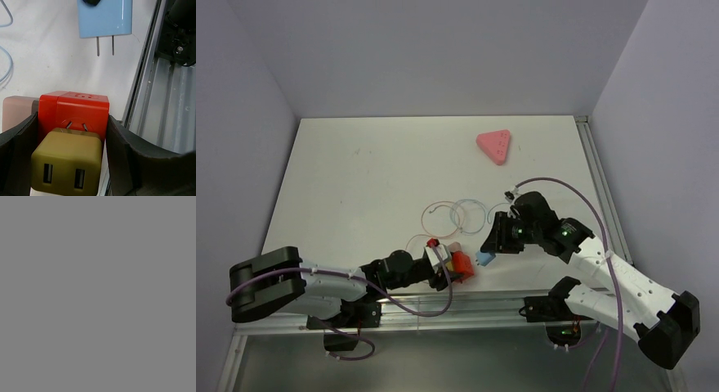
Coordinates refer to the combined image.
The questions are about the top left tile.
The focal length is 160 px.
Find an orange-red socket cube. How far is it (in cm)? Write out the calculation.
Location: (74, 108)
Opposite edges: (38, 117), (108, 117)
Size in the image = 108 - 38 = 70 px
True size ~ 5.7 cm
Depth = focal length * true size / size in the image = 160 * 5.7 / 70 = 13.0 cm
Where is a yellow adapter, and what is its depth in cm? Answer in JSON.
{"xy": [66, 165], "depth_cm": 8.8}
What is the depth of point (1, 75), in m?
0.248
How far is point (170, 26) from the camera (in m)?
0.300
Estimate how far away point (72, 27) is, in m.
0.304
